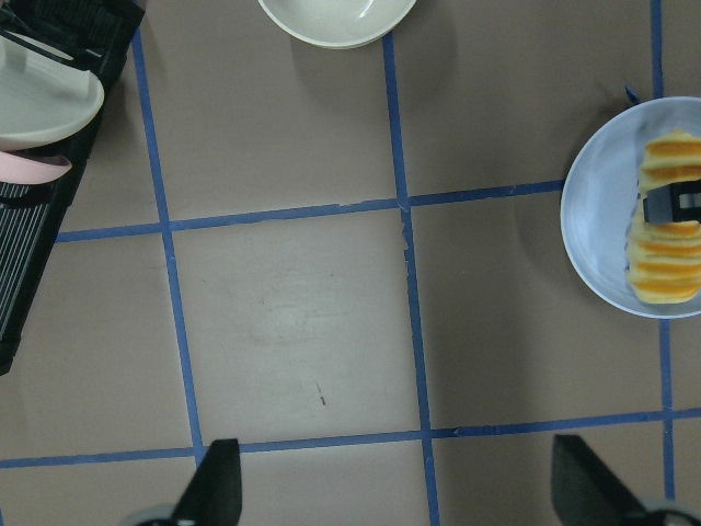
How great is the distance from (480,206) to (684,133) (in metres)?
0.183

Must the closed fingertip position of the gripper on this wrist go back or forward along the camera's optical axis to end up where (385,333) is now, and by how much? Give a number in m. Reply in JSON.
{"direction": "forward", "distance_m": 0.354}

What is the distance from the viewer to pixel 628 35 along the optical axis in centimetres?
46.5

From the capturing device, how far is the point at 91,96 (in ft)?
1.494

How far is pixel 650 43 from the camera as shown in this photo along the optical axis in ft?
1.525

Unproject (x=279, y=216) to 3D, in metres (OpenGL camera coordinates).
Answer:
(-0.073, 0.048, -0.504)

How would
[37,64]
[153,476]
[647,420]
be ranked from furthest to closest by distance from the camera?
[153,476] → [647,420] → [37,64]

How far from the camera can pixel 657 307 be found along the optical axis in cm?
47.9

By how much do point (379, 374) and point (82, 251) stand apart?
32.8cm

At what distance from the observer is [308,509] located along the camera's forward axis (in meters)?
0.543

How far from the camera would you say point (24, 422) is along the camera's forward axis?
1.797 feet

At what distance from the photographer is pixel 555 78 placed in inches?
18.62

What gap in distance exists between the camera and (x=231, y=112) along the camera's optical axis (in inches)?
19.40

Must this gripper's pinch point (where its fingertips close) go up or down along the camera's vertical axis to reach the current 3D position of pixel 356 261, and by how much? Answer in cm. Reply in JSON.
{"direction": "up", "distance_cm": 6.1}

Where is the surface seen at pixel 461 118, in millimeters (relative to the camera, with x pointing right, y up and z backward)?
(103, 139, -482)

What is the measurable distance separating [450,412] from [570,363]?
12.9 centimetres

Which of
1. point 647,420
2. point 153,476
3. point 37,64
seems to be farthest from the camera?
point 153,476

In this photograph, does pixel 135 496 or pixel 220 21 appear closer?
pixel 220 21

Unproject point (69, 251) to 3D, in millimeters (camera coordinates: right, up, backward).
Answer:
(-291, 14, -520)

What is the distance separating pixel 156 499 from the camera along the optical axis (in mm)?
551

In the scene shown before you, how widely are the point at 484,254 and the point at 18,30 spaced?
0.480 metres

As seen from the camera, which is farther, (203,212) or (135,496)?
(135,496)

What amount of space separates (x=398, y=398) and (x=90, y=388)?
325mm

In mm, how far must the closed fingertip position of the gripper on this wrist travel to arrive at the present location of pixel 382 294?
350

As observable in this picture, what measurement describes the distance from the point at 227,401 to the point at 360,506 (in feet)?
0.592

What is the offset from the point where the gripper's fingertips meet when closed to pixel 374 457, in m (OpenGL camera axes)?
(0.009, -0.144, -0.371)

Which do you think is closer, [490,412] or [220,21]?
[220,21]
